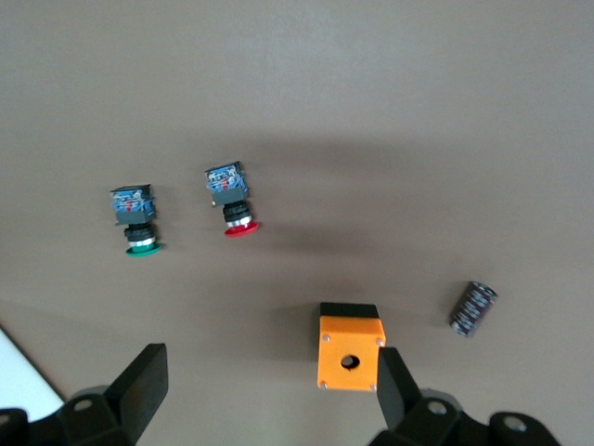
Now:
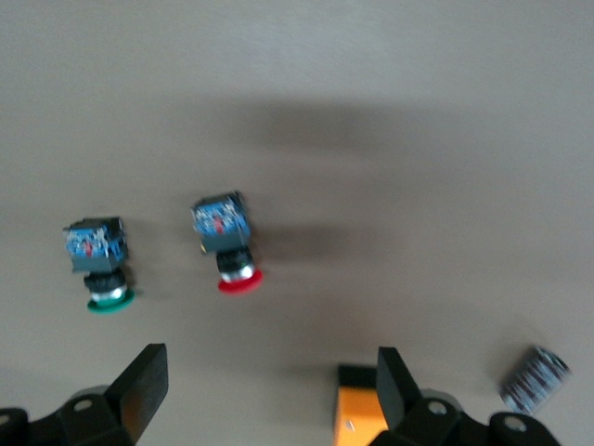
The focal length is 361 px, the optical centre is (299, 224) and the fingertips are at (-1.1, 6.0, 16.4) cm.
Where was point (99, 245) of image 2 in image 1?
[137, 202]
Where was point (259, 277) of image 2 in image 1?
[255, 225]
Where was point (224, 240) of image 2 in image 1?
[228, 195]
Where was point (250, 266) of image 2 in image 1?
[248, 217]
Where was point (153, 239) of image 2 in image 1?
[175, 201]
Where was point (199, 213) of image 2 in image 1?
[210, 175]
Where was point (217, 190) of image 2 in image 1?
[224, 161]
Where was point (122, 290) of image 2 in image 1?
[151, 240]
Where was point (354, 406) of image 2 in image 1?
[331, 325]
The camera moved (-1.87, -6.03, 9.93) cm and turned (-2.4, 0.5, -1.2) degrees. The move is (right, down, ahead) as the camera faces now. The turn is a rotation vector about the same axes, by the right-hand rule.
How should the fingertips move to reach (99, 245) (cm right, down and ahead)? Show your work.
Match in image 1: (137, 202)
Lens distortion: small
Corrected for the turn = (137, 202) rotated by (2.4, -0.5, 1.2) degrees = (133, 183)
Shift in y = 183 - 245 = -62 px
Pixels from centre = 183 - 224 = -41 px
Depth = (focal length * move down - pixels from centre * move ahead) / shift = (361 * (-6.03) - (-41) * 9.93) / (-62) = (-2176.83 - (-407.13)) / (-62) = -1769.7 / (-62) = 28.5 cm
Right of the camera = (x - centre x) * depth / focal length = (99 - 299) * 28.5 / 361 = -15.8 cm
Down from the camera = (y - centre y) * depth / focal length = (245 - 224) * 28.5 / 361 = 1.7 cm
Offset = (right, down, depth) - fingertips = (-15.8, 1.7, 28.5) - (-1.1, 6.0, 16.4) = (-14.7, -4.3, 12.1) cm
Between the fingers? no
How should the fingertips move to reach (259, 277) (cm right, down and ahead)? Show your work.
Match in image 1: (255, 225)
Lens distortion: small
Corrected for the turn = (255, 225) rotated by (2.4, -0.5, 1.2) degrees = (252, 209)
Shift in y = 209 - 277 = -68 px
Pixels from centre = 209 - 224 = -15 px
Depth = (focal length * move down - pixels from centre * move ahead) / shift = (361 * (-6.03) - (-15) * 9.93) / (-68) = (-2176.83 - (-148.95)) / (-68) = -2027.88 / (-68) = 29.8 cm
Right of the camera = (x - centre x) * depth / focal length = (259 - 299) * 29.8 / 361 = -3.3 cm
Down from the camera = (y - centre y) * depth / focal length = (277 - 224) * 29.8 / 361 = 4.4 cm
Offset = (right, down, depth) - fingertips = (-3.3, 4.4, 29.8) - (-1.1, 6.0, 16.4) = (-2.2, -1.6, 13.4) cm
Between the fingers? no
